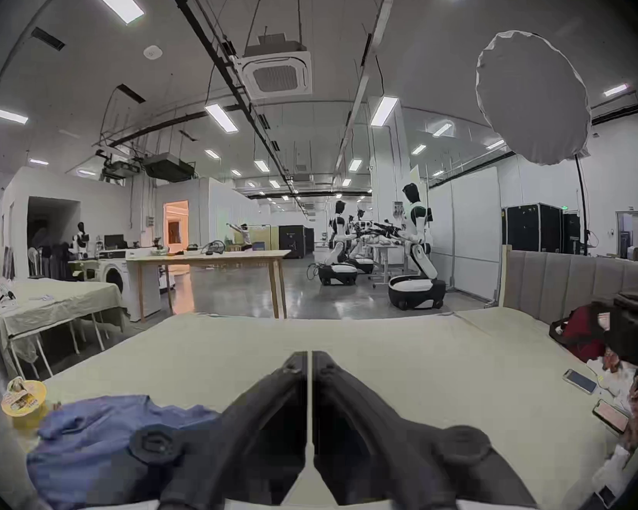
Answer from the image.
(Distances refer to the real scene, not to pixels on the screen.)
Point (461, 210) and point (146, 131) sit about 688 cm from each other.
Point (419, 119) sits 606 cm from the camera.
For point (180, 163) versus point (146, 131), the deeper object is point (180, 163).
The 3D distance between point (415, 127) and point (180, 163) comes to 791 cm.
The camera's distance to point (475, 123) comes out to 572 cm.
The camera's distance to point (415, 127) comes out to 630 cm.
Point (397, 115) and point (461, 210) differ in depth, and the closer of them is point (461, 210).
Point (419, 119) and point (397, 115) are 117 cm apart.
